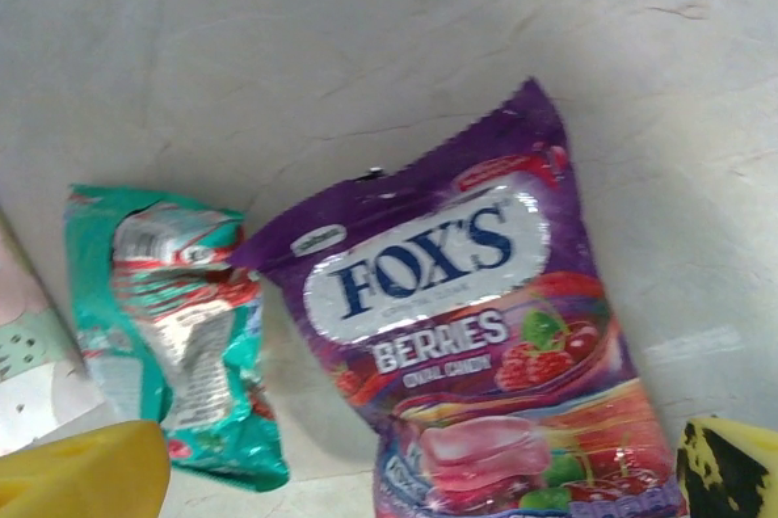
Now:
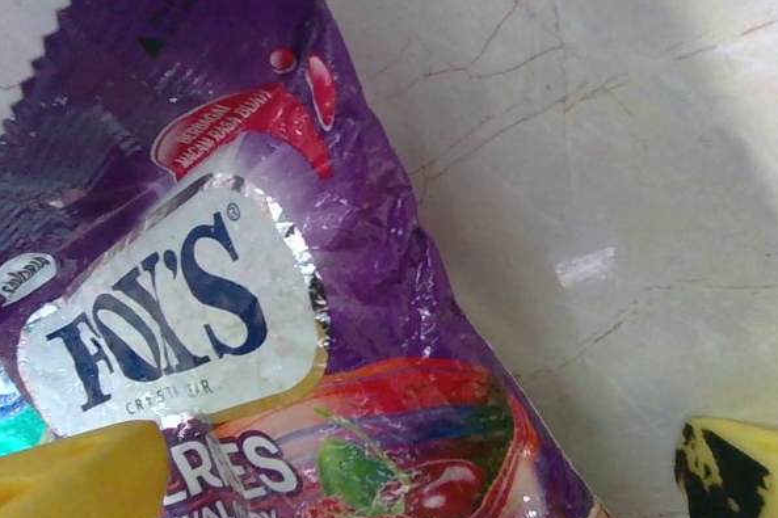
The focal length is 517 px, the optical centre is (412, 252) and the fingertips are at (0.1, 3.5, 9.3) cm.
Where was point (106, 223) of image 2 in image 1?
[398, 211]
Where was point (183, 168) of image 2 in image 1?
[464, 185]
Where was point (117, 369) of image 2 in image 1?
[379, 291]
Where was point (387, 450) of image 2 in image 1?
[559, 315]
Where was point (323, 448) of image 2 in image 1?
[527, 314]
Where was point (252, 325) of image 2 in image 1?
[505, 253]
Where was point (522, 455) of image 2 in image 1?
[614, 330]
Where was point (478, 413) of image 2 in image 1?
[599, 303]
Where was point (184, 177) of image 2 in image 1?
[468, 189]
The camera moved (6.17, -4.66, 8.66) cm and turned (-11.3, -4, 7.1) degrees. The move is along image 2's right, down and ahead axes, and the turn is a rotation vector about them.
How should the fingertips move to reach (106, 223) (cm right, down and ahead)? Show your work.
Same point in image 1: (398, 211)
Lens distortion: small
Without the rotation = (398, 211) rotated by (11.3, 4, -7.1) degrees = (423, 105)
Parallax in x = 423 - 106 = 317 px
Pixels from centre = 423 - 412 = 11 px
Depth = (focal length × move right - pixels from centre × move ahead) / parallax = (517 × 6.17 - 11 × 8.66) / 317 = (3189.89 - 95.26) / 317 = 3094.63 / 317 = 9.8 cm
Right of the camera = (x - centre x) × depth / focal length = (106 - 412) × 9.8 / 517 = -5.8 cm
Down from the camera = (y - centre y) × depth / focal length = (223 - 252) × 9.8 / 517 = -0.5 cm
Offset = (right, down, depth) - fingertips = (-5.8, -0.5, 9.8) - (0.1, 3.5, 9.3) = (-5.9, -4.0, 0.5) cm
Would the fingertips close on that exact spot? no
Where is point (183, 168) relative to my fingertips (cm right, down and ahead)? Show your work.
Same point in image 1: (464, 185)
Lens distortion: small
Without the rotation = (464, 185) rotated by (11.3, 4, -7.1) degrees = (488, 68)
Parallax in x = 488 - 183 = 305 px
Pixels from centre = 488 - 412 = 76 px
Depth = (focal length × move right - pixels from centre × move ahead) / parallax = (517 × 6.17 - 76 × 8.66) / 305 = (3189.89 - 658.16) / 305 = 2531.73 / 305 = 8.3 cm
Right of the camera = (x - centre x) × depth / focal length = (183 - 412) × 8.3 / 517 = -3.7 cm
Down from the camera = (y - centre y) × depth / focal length = (168 - 252) × 8.3 / 517 = -1.3 cm
Offset = (right, down, depth) - fingertips = (-3.7, -1.3, 8.3) - (0.1, 3.5, 9.3) = (-3.8, -4.8, -1.0) cm
Would the fingertips close on that exact spot? no
